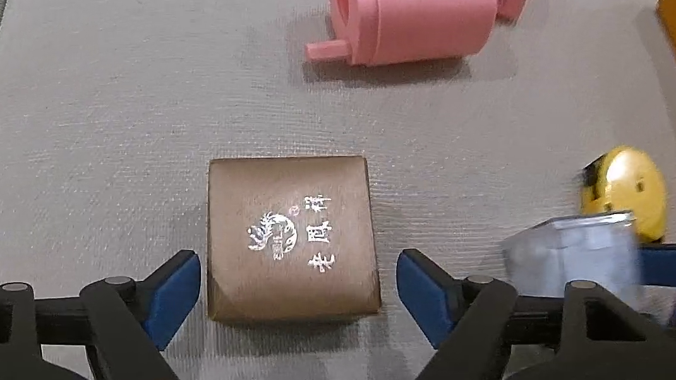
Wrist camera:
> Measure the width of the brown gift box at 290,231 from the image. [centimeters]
5.2 cm.
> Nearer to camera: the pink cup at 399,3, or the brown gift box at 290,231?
The brown gift box.
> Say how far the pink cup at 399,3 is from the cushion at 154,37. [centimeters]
14.2 cm.
